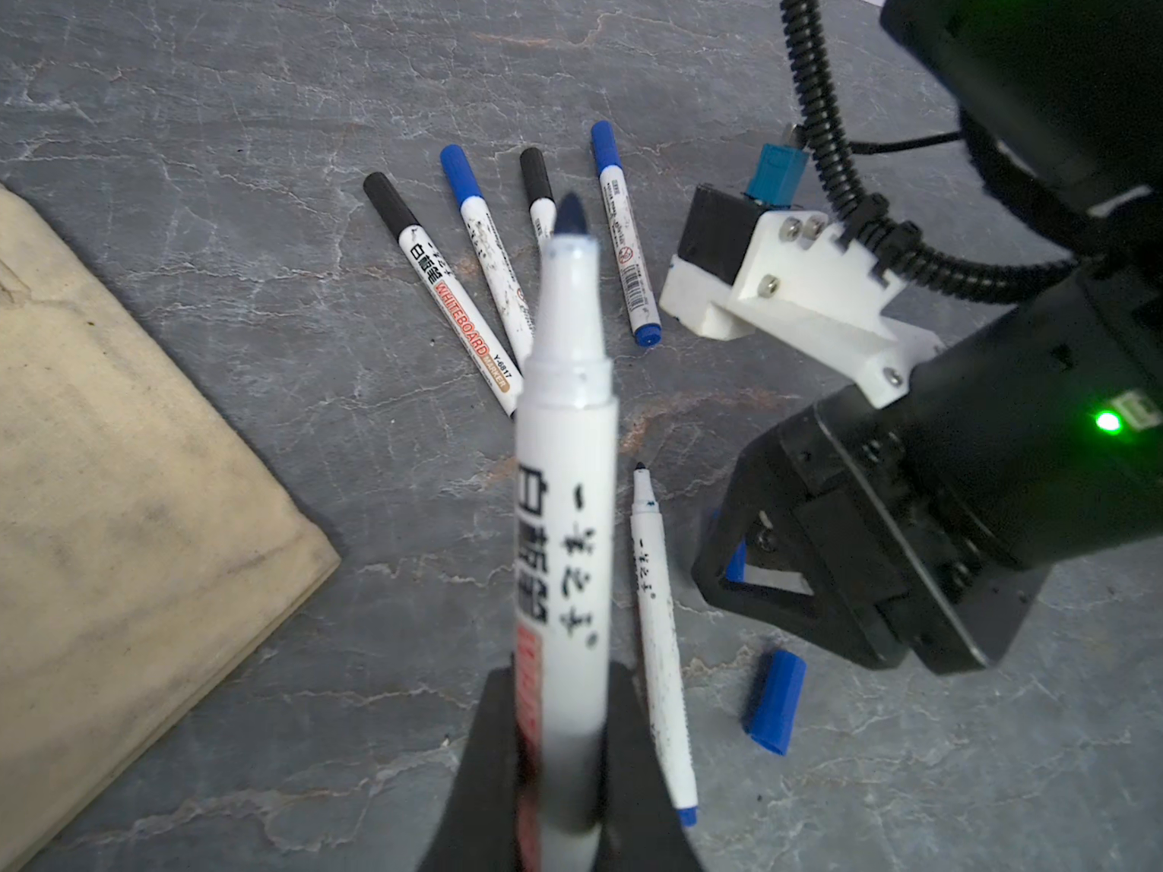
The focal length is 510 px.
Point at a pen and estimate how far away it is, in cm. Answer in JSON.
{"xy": [568, 405], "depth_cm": 6.3}
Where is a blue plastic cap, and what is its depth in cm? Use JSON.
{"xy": [771, 728], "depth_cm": 19.6}
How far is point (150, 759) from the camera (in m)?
0.160
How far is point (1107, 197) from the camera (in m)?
0.095
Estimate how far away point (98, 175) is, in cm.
22.9
